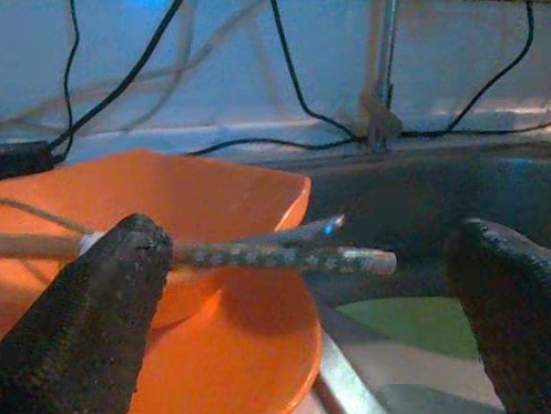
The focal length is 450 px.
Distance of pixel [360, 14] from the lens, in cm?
About 55.8 centimetres.
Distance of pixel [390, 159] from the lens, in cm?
About 57.6 centimetres.
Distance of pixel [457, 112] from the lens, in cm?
About 68.4 centimetres.
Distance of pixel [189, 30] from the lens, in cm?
About 49.1 centimetres.
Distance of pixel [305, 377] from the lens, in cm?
About 18.2 centimetres.
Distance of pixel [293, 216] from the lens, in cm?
About 23.6 centimetres.
